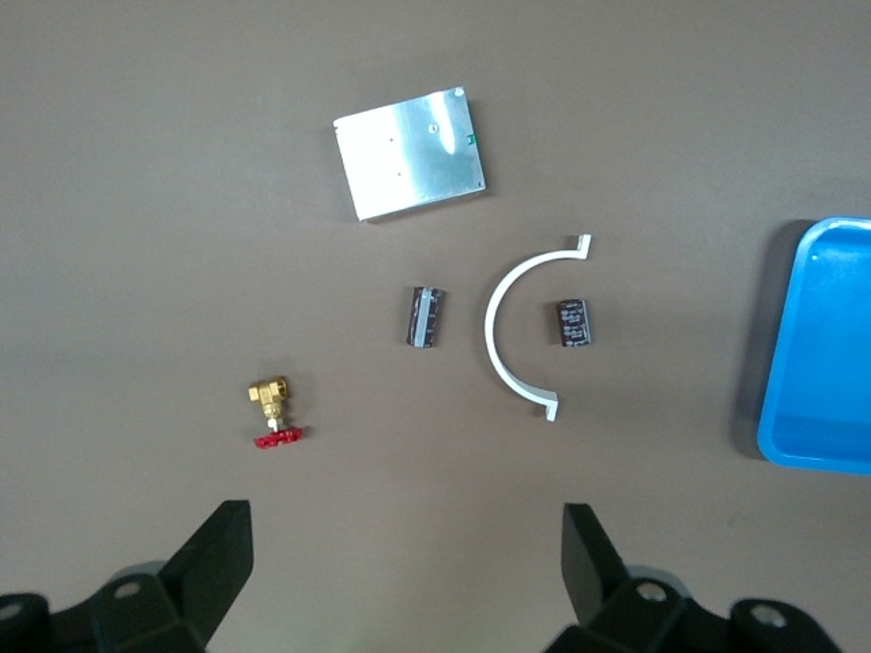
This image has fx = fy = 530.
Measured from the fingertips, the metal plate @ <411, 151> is 42.3 cm away.
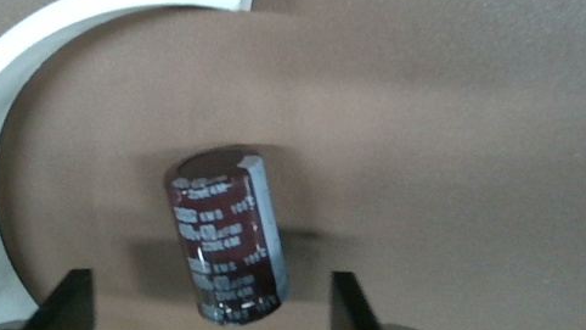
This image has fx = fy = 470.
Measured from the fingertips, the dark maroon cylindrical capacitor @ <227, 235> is 4.5 cm away.
